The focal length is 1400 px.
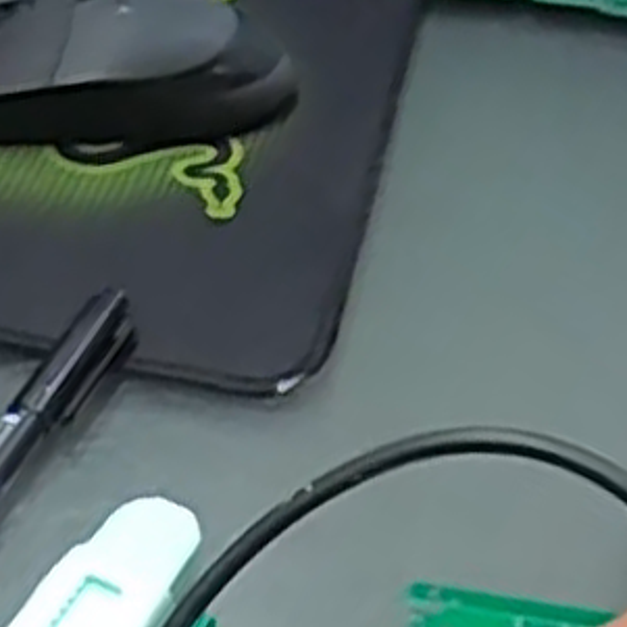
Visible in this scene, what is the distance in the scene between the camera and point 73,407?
32.8cm

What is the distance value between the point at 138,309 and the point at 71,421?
0.041 m

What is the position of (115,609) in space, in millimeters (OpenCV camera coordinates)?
(-39, 58, 275)

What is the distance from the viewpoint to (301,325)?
1.171 feet

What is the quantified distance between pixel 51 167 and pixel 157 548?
15.0 centimetres

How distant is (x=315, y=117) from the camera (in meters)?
0.433

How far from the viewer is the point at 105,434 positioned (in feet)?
1.077

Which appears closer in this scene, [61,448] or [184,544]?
[184,544]

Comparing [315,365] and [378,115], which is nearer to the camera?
[315,365]

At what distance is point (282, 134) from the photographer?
0.425 meters

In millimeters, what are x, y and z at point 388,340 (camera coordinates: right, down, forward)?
(19, 7, 365)

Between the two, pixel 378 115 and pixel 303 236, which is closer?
pixel 303 236

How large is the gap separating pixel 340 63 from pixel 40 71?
0.350 feet

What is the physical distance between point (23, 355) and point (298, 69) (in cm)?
14.5

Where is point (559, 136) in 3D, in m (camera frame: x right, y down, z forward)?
(0.080, -0.058, 0.462)

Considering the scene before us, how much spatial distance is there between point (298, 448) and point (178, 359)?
0.130ft

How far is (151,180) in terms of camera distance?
0.401m

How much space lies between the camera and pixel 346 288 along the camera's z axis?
370 millimetres

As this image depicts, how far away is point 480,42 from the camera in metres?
0.486

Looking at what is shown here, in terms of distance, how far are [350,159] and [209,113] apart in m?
0.044

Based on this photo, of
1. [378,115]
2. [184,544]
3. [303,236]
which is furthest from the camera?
[378,115]

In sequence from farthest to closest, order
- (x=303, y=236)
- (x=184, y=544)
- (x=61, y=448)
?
(x=303, y=236) > (x=61, y=448) > (x=184, y=544)

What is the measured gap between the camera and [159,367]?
34.4 cm
